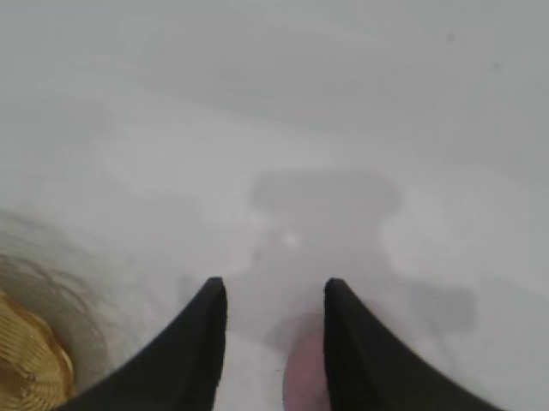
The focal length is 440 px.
Say the depth of the spot at (22, 290). Report lengths in inches. A rough figure will do. Leave out the unit.

10

Say the depth of the spot at (431, 224). Report lengths in inches. A rough figure will do. Leave out the unit.

9

Say the depth of the spot at (401, 86). Report lengths in inches. A rough figure will do. Leave out the unit.

9

